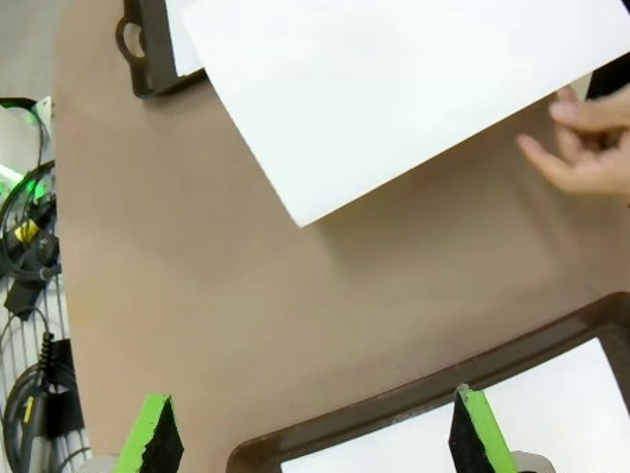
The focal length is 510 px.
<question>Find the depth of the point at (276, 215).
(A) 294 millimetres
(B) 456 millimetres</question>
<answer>B</answer>
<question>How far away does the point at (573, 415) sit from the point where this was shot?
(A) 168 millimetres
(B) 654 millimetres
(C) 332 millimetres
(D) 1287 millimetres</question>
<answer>C</answer>
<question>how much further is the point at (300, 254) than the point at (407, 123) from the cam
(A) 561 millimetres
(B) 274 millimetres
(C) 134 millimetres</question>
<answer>C</answer>
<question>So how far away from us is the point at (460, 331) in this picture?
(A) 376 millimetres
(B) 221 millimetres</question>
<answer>A</answer>
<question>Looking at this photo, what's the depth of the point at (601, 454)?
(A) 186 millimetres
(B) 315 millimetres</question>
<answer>B</answer>
